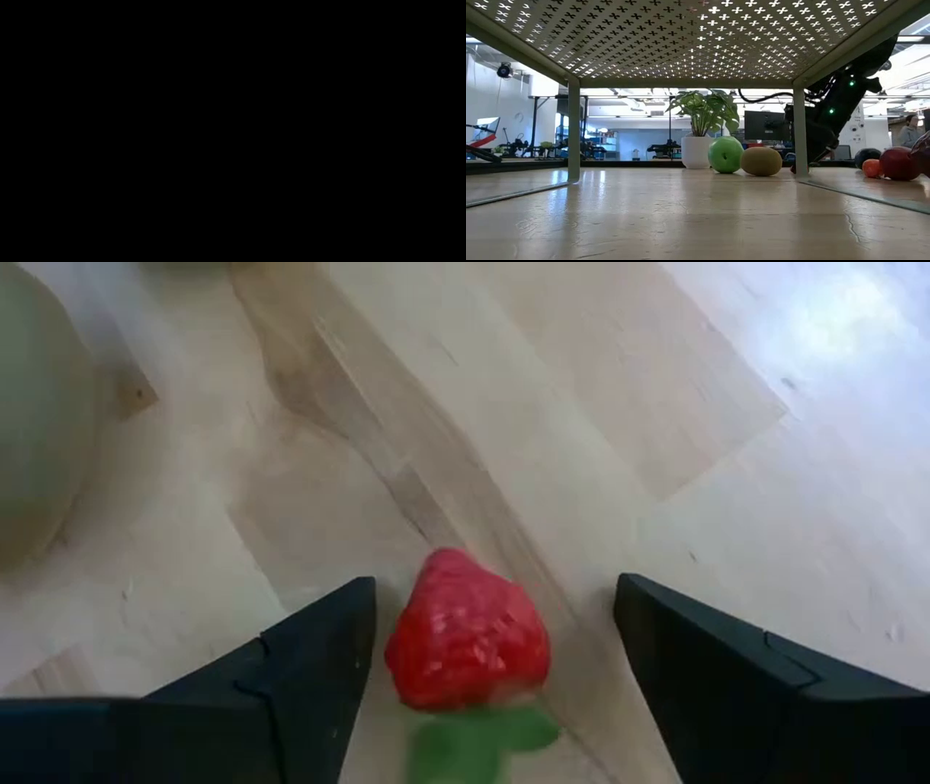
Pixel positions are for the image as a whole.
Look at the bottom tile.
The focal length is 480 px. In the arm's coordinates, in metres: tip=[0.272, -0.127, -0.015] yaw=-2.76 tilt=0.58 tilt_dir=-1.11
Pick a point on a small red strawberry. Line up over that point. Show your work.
Small red strawberry: pixel (468, 631)
Going straight down, the gripper lands at: (508, 600)
Gap right in the picture ≈ -0.008 m
Gap up in the picture ≈ -0.007 m
Picture right, in the arm's axes = (cos(yaw), sin(yaw)) = (cos(-2.76), sin(-2.76)) = (-0.928, -0.372)
Picture up, in the arm's axes = (-sin(yaw), cos(yaw)) = (0.372, -0.928)
Move = gap right * picture right + gap up * picture up = -0.008 * (-0.928, -0.372) + (-0.007) * (0.372, -0.928) = (0.005, 0.009) m
New position = tip + move = (0.272, -0.127) + (0.005, 0.009) = (0.277, -0.118) m
Length of the move = sqrt(0.005^2 + 0.009^2) = 0.010 m
Lined up before the move (within 0.02 m)? 0.010 < 0.02, so yes
